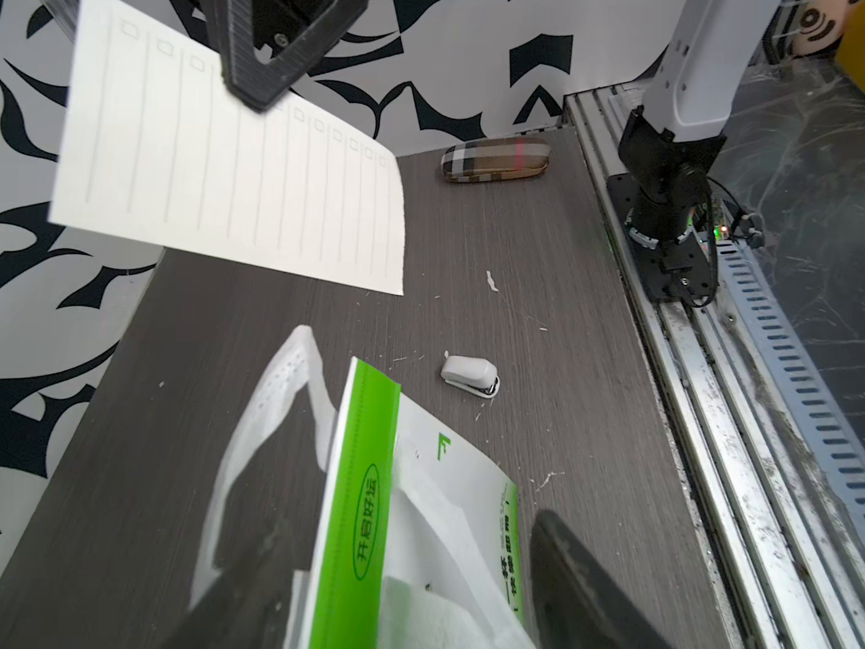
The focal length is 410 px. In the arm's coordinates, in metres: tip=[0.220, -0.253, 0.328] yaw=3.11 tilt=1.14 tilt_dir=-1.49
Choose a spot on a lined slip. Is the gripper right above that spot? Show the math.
Lined slip: at (276, 188)
Going straight down, the gripper lands at: (499, 612)
Gap right in the image ≈ -0.048 m
Gap up in the image ≈ 0.113 m
Image right, in the arm's axes = (cos(yaw), sin(yaw)) = (cos(3.11), sin(3.11)) = (-1.000, 0.032)
Image up, in the arm's axes = (-sin(yaw), cos(yaw)) = (-0.032, -1.000)
Move = gap right × image right + gap up × image up = -0.048 × (-1.000, 0.032) + 0.113 × (-0.032, -1.000) = (0.044, -0.115) m
Goal = tip + move = (0.220, -0.253) + (0.044, -0.115) = (0.264, -0.368) m
Distance to move = √(0.044² + (-0.115)²) = 0.123 m
Lined up (within 0.02 m)? 0.123 ≥ 0.02, so no
